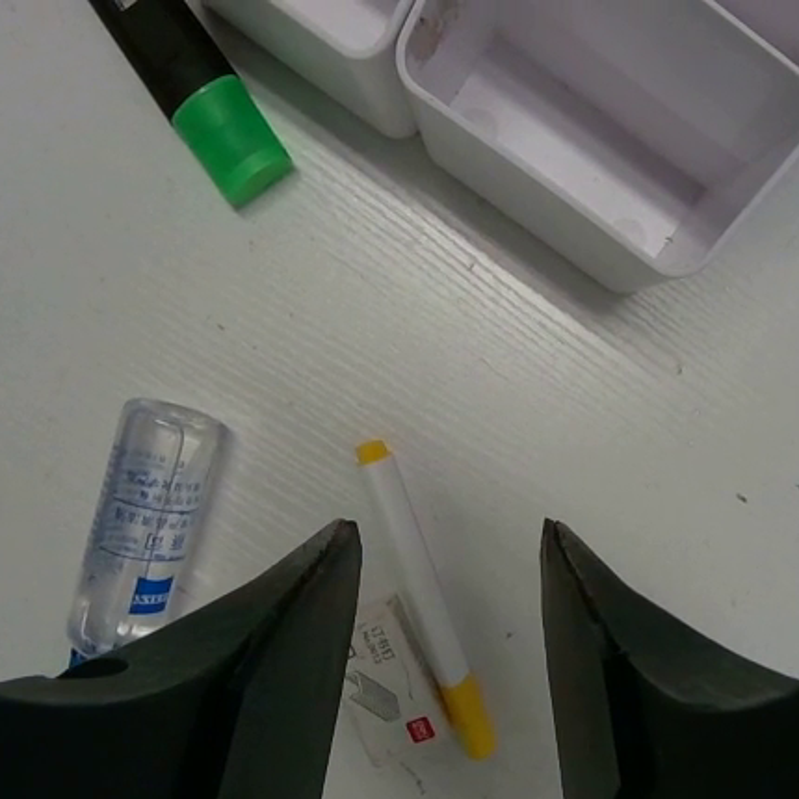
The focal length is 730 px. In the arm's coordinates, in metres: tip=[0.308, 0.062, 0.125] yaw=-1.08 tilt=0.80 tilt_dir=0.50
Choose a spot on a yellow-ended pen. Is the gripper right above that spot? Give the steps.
Yellow-ended pen: at (461, 692)
Going straight down, the gripper lands at: (465, 476)
Error right in the picture ≈ -0.001 m
Error up in the picture ≈ -0.079 m
Picture right, in the arm's axes = (cos(yaw), sin(yaw)) = (cos(-1.08), sin(-1.08)) = (0.471, -0.882)
Picture up, in the arm's axes = (-sin(yaw), cos(yaw)) = (0.882, 0.471)
Move = error right × picture right + error up × picture up = -0.001 × (0.471, -0.882) + (-0.079) × (0.882, 0.471) = (-0.070, -0.036) m
New position = tip + move = (0.308, 0.062) + (-0.070, -0.036) = (0.238, 0.026) m
Distance to move = √((-0.070)² + (-0.036)²) = 0.079 m
Lined up (within 0.02 m)? 0.079 ≥ 0.02, so no
